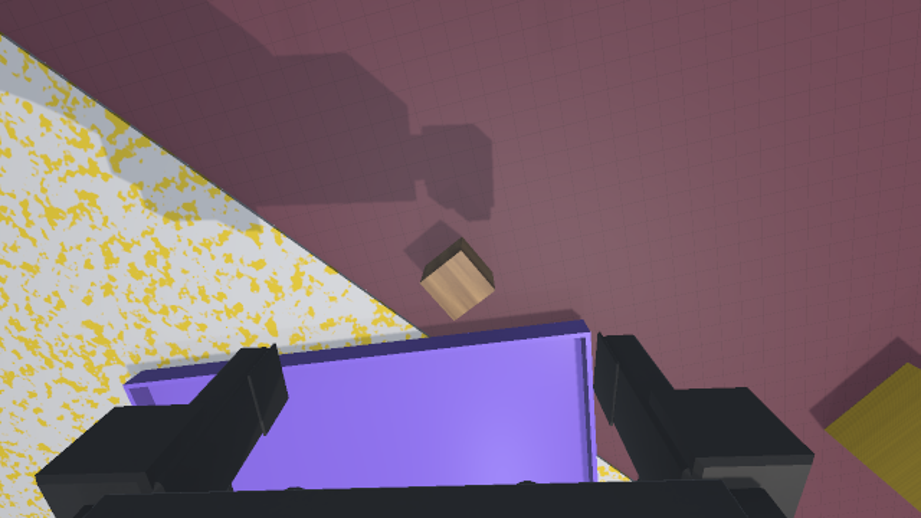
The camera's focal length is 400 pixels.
Whether the tray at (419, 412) is to the gripper's right. Yes or no?
no
Whether pixel (895, 141) is to the gripper's right. Yes or no?
yes
Whether pixel (206, 182) is to the gripper's right. Yes or no?
no
Whether pixel (192, 3) is to the gripper's right. Yes or no?
no
